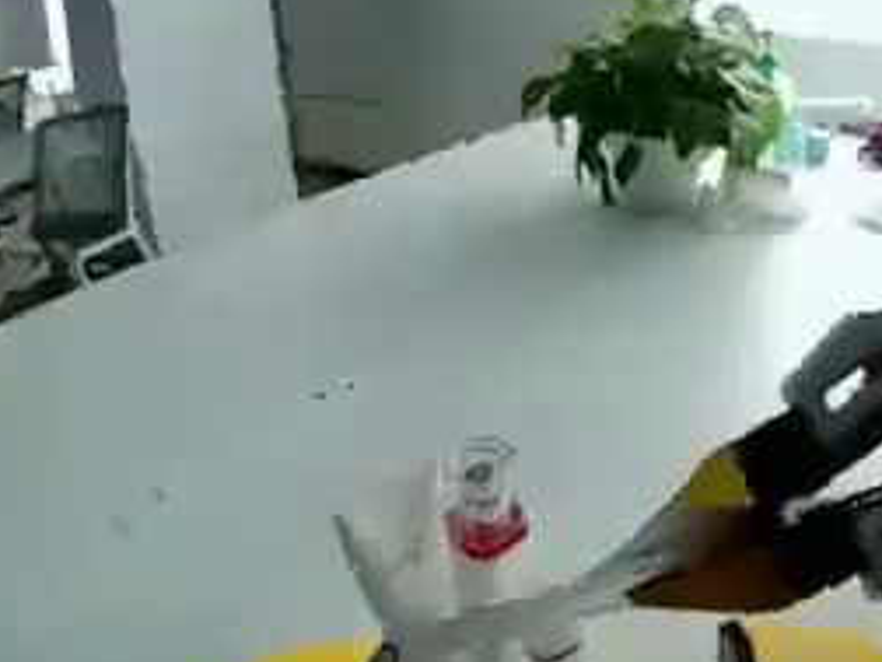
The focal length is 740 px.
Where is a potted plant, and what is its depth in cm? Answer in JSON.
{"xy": [656, 96], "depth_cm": 101.9}
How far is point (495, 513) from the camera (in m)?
0.36
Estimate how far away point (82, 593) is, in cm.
46.0
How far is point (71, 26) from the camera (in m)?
2.58
